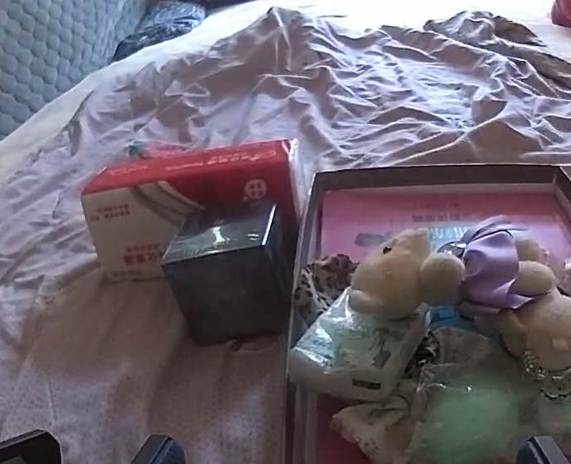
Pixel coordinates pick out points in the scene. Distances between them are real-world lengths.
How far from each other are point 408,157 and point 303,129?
189 mm

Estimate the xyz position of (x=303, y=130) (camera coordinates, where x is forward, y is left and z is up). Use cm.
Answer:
(63.5, -2.0, 12.7)

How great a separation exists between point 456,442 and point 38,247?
17.66 inches

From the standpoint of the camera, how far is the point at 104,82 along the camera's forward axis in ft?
2.77

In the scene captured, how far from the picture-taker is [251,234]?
33.1cm

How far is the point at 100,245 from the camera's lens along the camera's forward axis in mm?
415

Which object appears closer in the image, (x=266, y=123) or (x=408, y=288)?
(x=408, y=288)

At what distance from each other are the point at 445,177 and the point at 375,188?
0.06 meters

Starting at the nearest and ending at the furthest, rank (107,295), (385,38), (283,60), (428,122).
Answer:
(107,295) < (428,122) < (283,60) < (385,38)

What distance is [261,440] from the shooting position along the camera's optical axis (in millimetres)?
263

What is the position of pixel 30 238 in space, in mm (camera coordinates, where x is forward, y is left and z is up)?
(514, 279, 1)

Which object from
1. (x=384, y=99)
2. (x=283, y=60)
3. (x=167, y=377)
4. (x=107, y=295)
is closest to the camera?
(x=167, y=377)

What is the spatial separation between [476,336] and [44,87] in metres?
1.16

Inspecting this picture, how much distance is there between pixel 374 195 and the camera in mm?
448

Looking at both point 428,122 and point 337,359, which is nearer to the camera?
point 337,359

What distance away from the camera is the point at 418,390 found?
0.752 ft

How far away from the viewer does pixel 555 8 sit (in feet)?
3.65

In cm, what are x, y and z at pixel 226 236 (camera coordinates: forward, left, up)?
(33.6, 3.9, -0.3)

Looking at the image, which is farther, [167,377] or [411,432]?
[167,377]

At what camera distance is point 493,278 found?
0.22 m

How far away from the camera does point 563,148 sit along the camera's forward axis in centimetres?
50.9

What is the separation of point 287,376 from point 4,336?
261mm

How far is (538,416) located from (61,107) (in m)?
1.03
